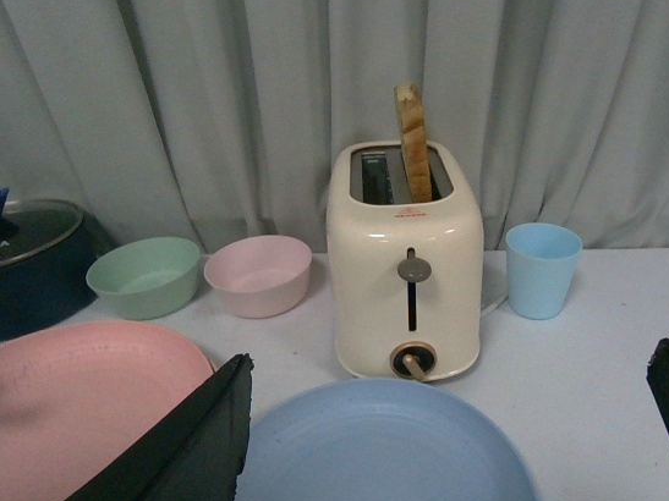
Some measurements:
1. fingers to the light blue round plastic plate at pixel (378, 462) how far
30.7 cm.
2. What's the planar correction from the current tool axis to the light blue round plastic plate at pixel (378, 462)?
Left by 1.9 cm, down by 25.9 cm.
